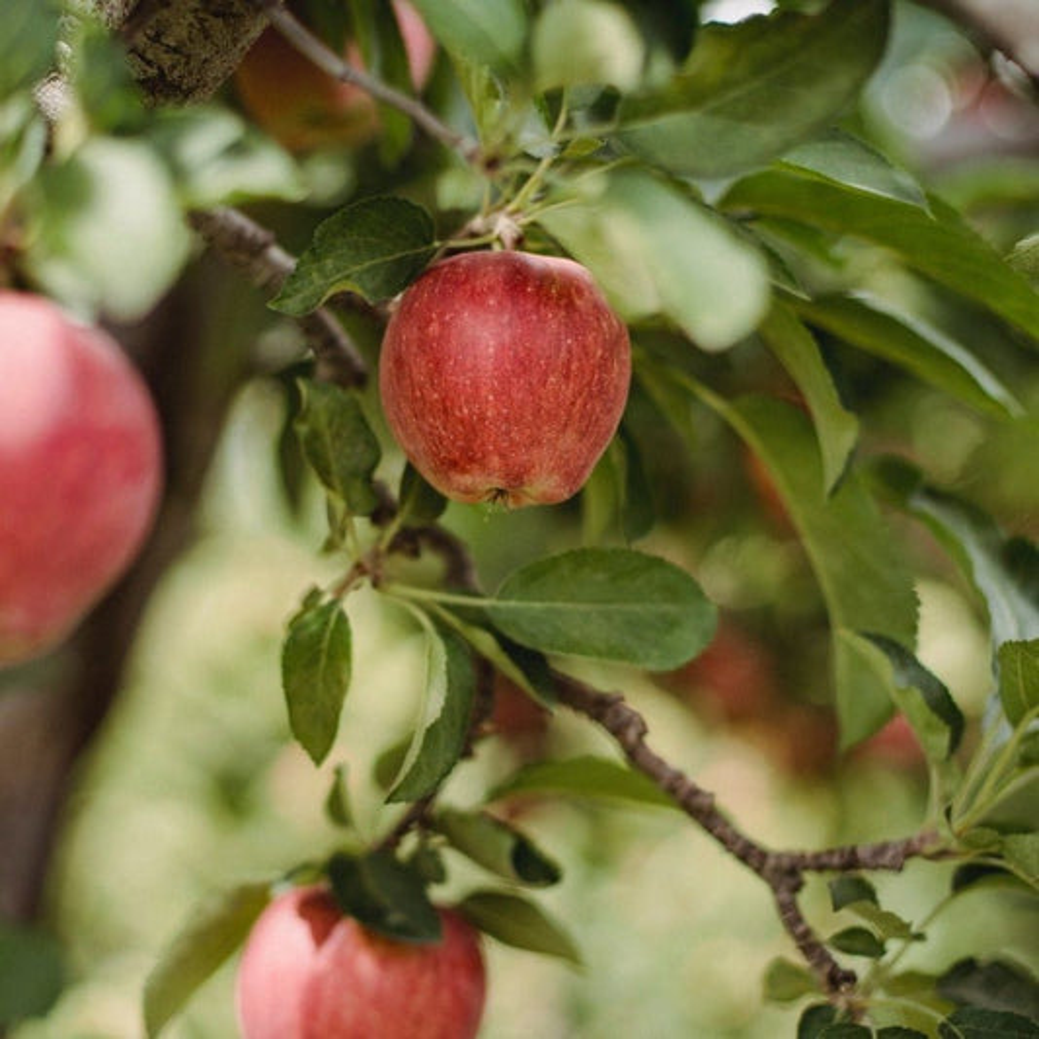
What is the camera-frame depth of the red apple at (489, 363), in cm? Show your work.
Edge pixels: (508, 249), (508, 506)
Actual size across the view: about 6.9 cm
Size in pixels = 506 - 249 = 257 px
Focal length: about 4130 px
Distance = focal length * actual size / size in pixels = 4130 * 6.9 / 257 = 110.9 cm
